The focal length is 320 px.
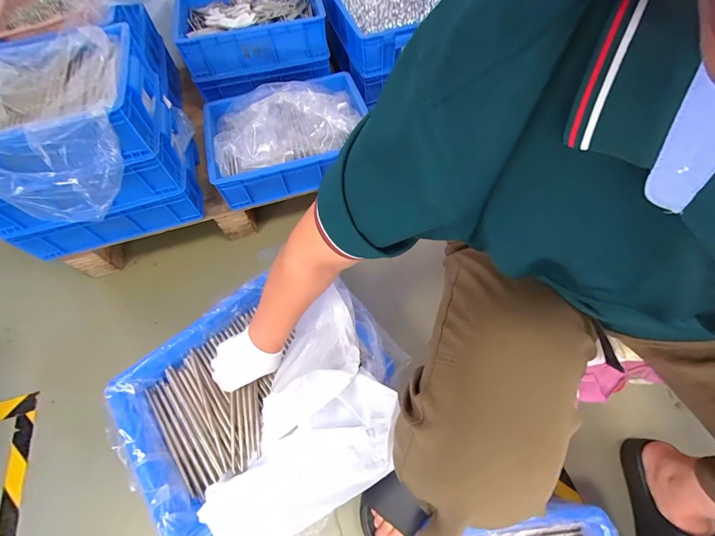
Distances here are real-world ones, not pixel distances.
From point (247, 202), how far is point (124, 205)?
0.25 meters

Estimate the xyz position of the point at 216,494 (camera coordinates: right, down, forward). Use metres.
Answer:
(-0.194, 0.310, 0.440)

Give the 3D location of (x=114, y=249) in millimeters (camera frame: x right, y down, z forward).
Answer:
(-614, -47, 809)

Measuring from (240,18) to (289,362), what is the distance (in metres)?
0.99

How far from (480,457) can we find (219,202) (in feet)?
2.57

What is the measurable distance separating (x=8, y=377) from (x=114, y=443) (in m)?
0.46

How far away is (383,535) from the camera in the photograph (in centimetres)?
55.3

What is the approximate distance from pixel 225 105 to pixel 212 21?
0.30 m

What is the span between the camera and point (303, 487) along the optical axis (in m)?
0.46

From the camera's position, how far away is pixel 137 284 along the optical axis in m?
0.86

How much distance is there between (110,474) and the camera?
72.3 cm

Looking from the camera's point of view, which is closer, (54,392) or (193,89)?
(54,392)

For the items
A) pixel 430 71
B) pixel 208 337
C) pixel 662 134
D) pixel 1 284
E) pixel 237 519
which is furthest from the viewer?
pixel 1 284

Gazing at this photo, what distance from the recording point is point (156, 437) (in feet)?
1.77

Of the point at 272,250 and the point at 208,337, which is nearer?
the point at 208,337

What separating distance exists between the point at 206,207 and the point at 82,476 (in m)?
0.66

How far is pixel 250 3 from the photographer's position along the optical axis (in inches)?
36.90

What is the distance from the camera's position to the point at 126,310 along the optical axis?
0.83 meters

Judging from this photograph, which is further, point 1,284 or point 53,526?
point 1,284

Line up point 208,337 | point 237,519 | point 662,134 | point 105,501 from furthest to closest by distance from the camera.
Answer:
point 105,501, point 208,337, point 237,519, point 662,134

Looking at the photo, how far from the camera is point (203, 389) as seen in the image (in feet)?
1.90

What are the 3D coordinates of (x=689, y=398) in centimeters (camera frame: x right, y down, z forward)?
(41.1, 16.2, 39.8)

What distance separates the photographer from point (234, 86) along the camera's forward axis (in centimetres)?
90.2
